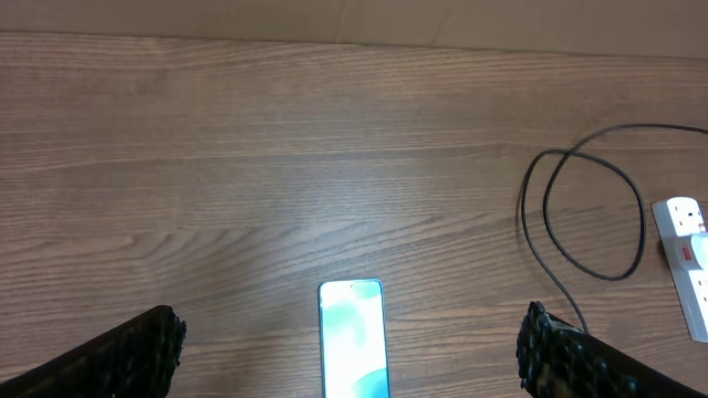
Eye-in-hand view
Prompt: distance camera the spot at pixel (383,100)
A) 506 mm
B) 322 mm
Response: A)

Prompt: Estimate the distance between the camera and the spot at pixel (292,343).
A) 703 mm
B) 1201 mm
C) 2052 mm
D) 412 mm
Response: D)

Prompt: Could you work out the distance between the spot at pixel (668,50) and the spot at pixel (347,122)?
A) 146 mm
B) 293 mm
C) 589 mm
Response: C)

Prompt: How far does the camera sit from the spot at pixel (414,363)?
A) 434 mm
B) 1329 mm
C) 759 mm
Response: A)

Prompt: How far does the spot at pixel (668,50) lie from the point of view of this shot?
A) 1052 mm
B) 212 mm
C) 362 mm
D) 617 mm
Response: D)

Prompt: Say the depth of the spot at pixel (77,18).
A) 421 mm
B) 52 mm
C) 210 mm
D) 105 mm
Response: A)

Prompt: what depth is the spot at pixel (347,260) at
A) 864 mm
B) 445 mm
C) 1677 mm
D) 3254 mm
Response: B)

